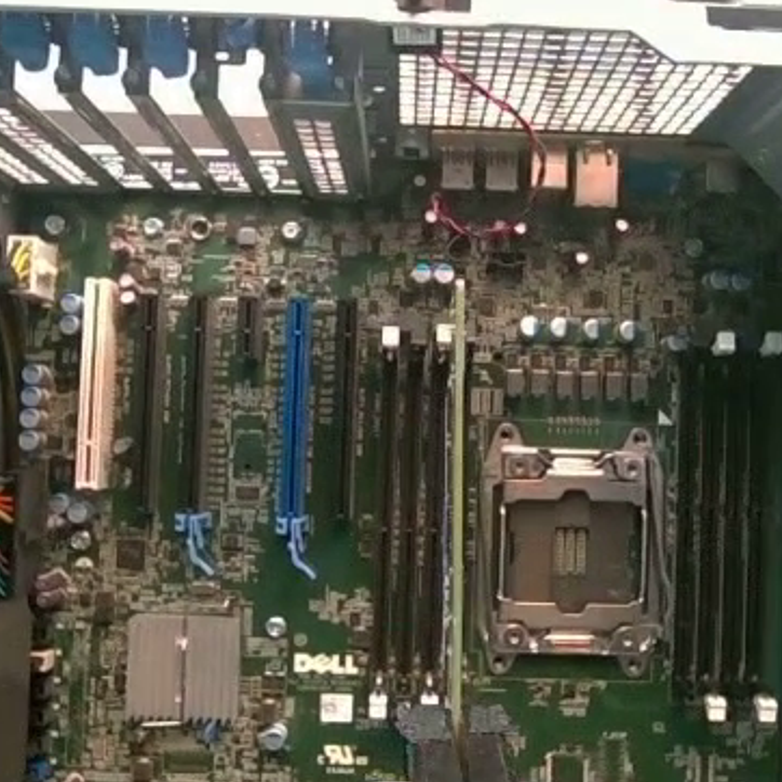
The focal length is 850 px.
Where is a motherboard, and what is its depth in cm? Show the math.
Position in the image: (420, 469)
Edge pixels: (50, 515), (778, 497)
Span in pixels = √((778 - 50)² + (515 - 497)²) = 728 px
Real span ≈ 30.4 cm
Depth = focal length · real span / span in pixels = 850 · 30.4 / 728 = 35.5 cm
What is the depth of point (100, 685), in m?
0.353
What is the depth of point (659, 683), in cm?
35.6
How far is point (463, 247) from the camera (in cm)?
35.9
